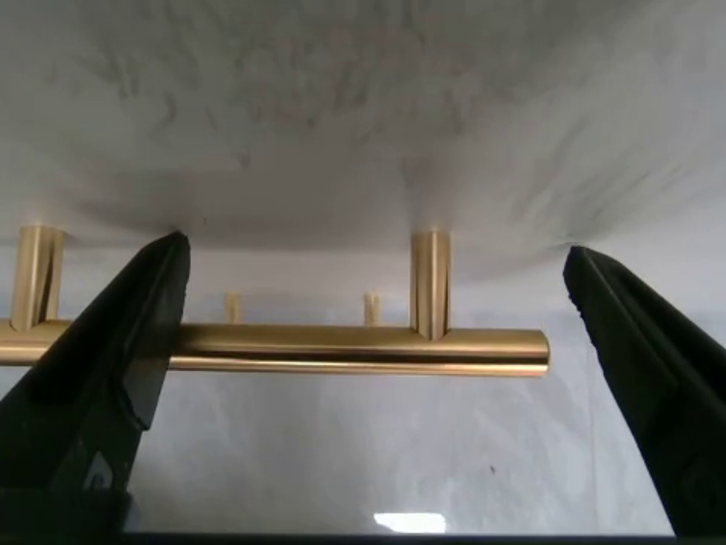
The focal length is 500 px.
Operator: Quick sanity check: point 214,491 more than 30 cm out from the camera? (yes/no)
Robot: yes
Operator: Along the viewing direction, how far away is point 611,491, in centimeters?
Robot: About 52.1 cm from the camera.
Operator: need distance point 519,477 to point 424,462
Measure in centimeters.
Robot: The distance is about 10.1 cm.
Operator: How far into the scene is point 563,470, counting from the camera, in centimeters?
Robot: Approximately 52.3 cm.
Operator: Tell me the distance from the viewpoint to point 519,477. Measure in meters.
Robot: The depth is 0.521 m.
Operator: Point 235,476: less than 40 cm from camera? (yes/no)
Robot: no
